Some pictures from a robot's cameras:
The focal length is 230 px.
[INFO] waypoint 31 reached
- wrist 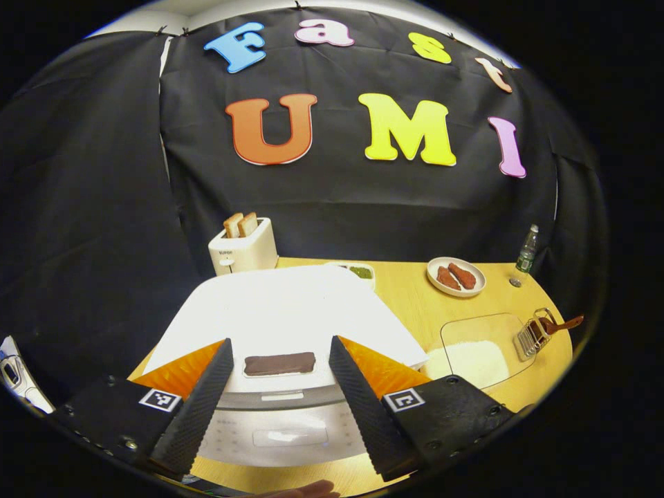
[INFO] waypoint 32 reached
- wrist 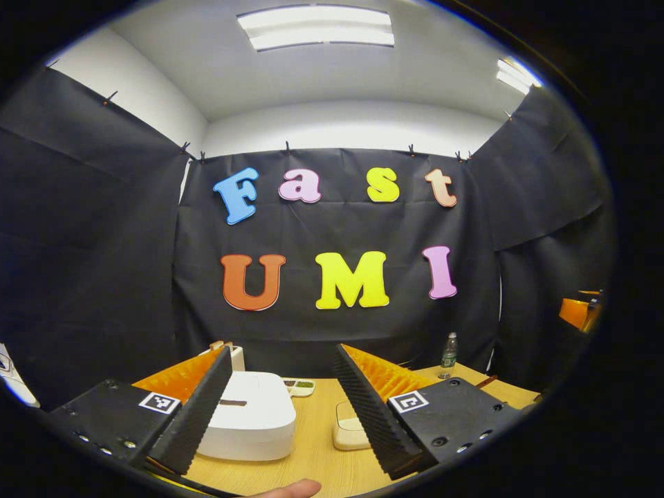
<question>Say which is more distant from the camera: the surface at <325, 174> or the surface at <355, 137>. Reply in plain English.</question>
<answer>Of the surface at <325, 174> and the surface at <355, 137>, the one sitting further away is the surface at <355, 137>.</answer>
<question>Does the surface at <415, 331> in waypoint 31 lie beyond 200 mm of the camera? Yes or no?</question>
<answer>yes</answer>
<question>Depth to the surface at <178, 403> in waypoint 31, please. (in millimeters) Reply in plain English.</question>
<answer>From the lens, the surface at <178, 403> in waypoint 31 is about 50 mm away.</answer>
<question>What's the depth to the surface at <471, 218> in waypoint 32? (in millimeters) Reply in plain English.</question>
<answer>Relative to the camera, the surface at <471, 218> in waypoint 32 sits at a depth of 999 mm.</answer>
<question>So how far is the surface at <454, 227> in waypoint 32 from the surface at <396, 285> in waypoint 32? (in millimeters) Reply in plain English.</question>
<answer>In the real scene, the surface at <454, 227> in waypoint 32 and the surface at <396, 285> in waypoint 32 are separated by 460 mm, point to point.</answer>
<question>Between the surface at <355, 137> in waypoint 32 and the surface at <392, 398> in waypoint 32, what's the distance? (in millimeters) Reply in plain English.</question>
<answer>A string stretched from the surface at <355, 137> in waypoint 32 to the surface at <392, 398> in waypoint 32 would measure 1832 mm.</answer>
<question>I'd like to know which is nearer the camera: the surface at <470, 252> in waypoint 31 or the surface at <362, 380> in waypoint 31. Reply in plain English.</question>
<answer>The nearer to the camera, of the surface at <470, 252> in waypoint 31 and the surface at <362, 380> in waypoint 31, is the surface at <362, 380> in waypoint 31.</answer>
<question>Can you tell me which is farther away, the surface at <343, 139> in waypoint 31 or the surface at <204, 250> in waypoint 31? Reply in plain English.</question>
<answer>Between the surface at <343, 139> in waypoint 31 and the surface at <204, 250> in waypoint 31, the more distant from the lens is the surface at <204, 250> in waypoint 31.</answer>
